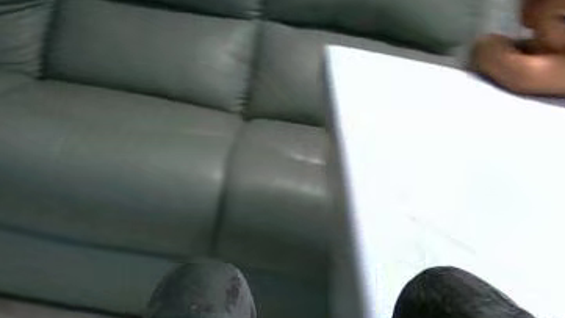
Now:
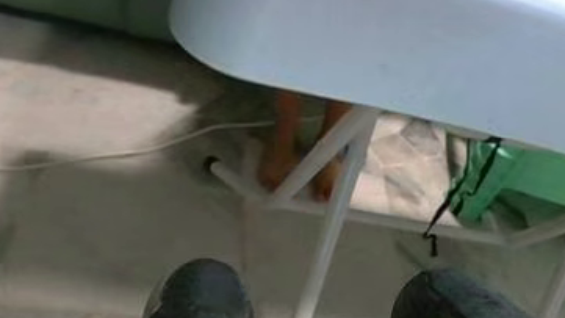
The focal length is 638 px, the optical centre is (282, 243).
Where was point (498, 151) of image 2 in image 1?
out of view
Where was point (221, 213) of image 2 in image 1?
out of view
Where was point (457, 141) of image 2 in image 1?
out of view
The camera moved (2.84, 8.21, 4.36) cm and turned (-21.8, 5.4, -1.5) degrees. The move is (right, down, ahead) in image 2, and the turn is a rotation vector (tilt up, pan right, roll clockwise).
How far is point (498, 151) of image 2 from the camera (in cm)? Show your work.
Same point in image 1: out of view, so can't triangulate
Depth ~ 115.0 cm
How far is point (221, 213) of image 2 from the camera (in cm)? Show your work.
Same point in image 1: out of view, so can't triangulate
Depth ~ 106.9 cm
